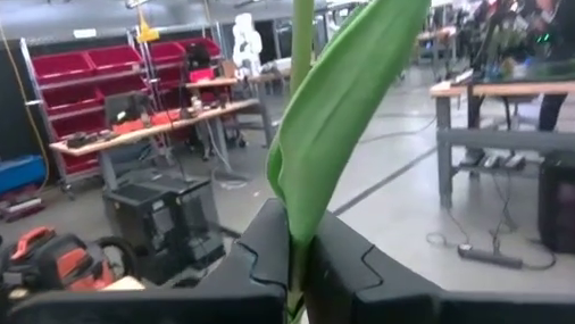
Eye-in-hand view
Along the camera's viewing axis, the surface at (194, 92) is four hundred thirty centimetres out.
The surface at (175, 229) has a depth from the camera of two hundred twenty centimetres.
The scene depth at the broad leaf at (350, 92) is seven centimetres.
The surface at (559, 158) appears at a camera distance of one hundred ninety-five centimetres.
